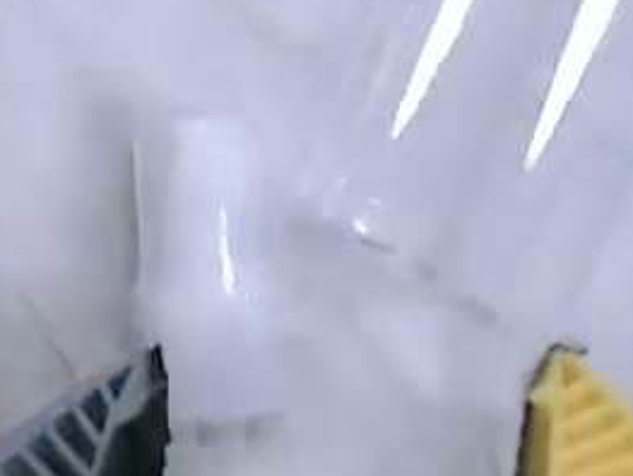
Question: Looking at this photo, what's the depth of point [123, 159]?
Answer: 171 mm

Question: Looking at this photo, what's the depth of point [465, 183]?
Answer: 173 mm

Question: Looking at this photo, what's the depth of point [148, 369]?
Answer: 127 mm

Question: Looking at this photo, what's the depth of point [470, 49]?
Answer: 170 mm

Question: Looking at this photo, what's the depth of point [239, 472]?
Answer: 175 mm

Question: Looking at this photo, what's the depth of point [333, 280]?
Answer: 173 mm

